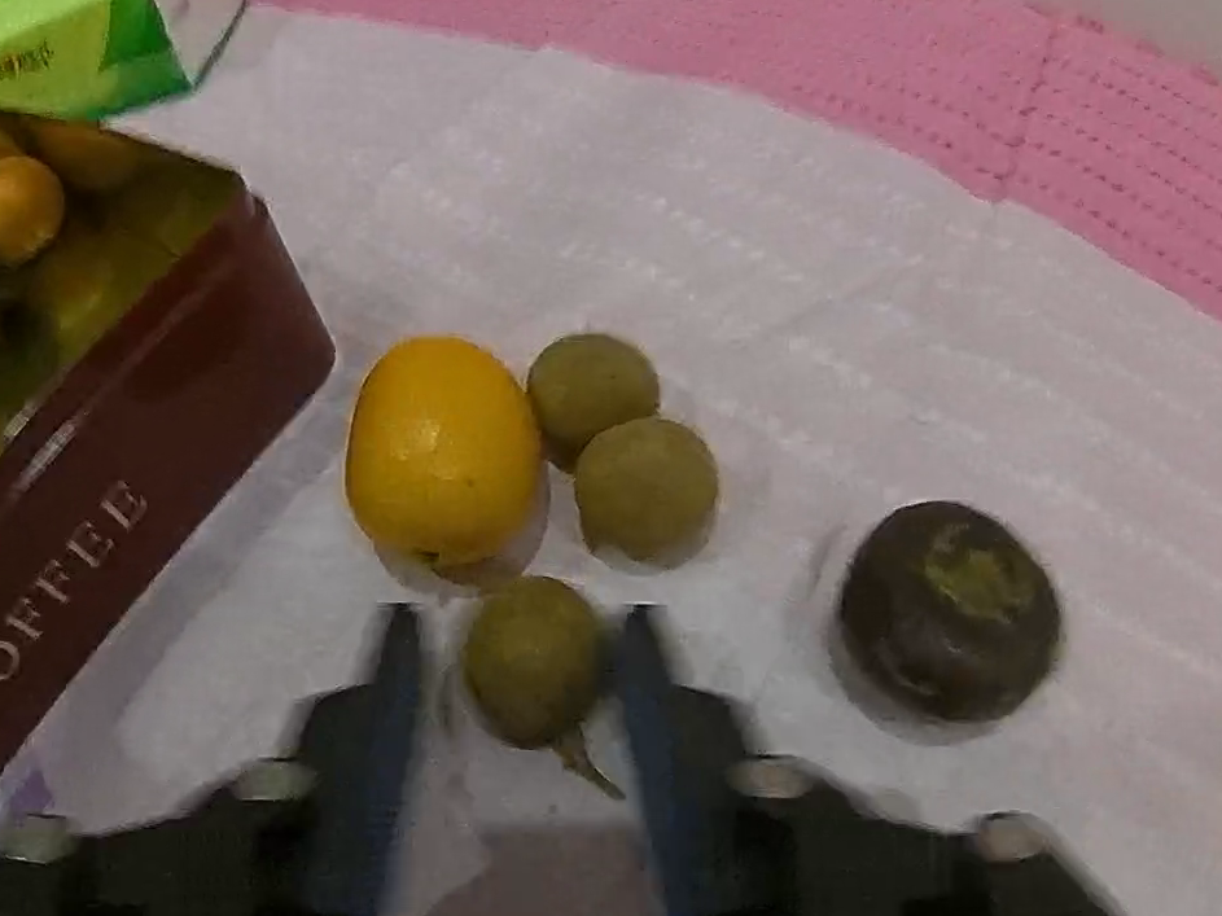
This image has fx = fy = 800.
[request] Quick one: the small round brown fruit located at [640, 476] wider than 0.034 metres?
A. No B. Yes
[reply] A.
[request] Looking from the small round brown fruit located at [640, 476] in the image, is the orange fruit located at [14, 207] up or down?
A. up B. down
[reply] A.
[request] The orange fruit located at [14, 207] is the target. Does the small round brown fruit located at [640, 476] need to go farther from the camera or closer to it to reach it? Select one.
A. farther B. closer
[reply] A.
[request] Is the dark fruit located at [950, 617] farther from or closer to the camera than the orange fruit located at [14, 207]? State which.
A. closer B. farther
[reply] A.
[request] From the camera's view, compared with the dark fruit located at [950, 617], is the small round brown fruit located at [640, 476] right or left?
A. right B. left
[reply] B.
